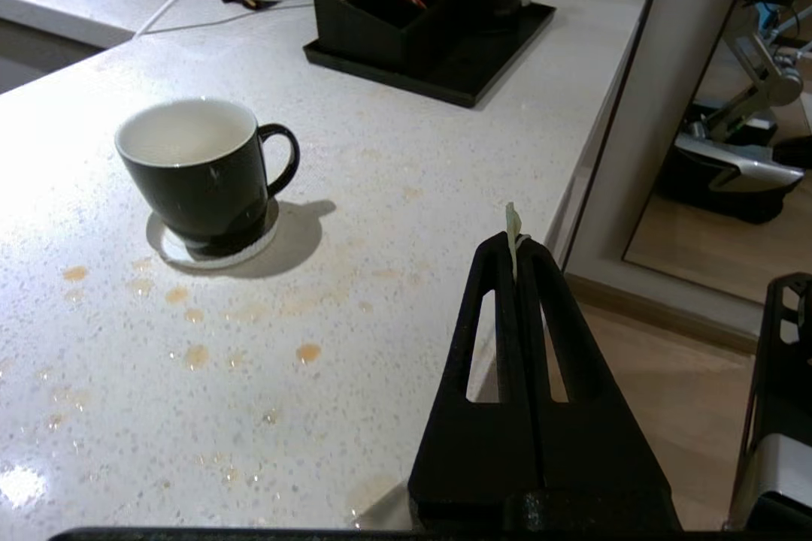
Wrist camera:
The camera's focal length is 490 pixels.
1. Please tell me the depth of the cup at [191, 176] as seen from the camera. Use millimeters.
322 mm
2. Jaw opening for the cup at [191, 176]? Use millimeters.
112 mm
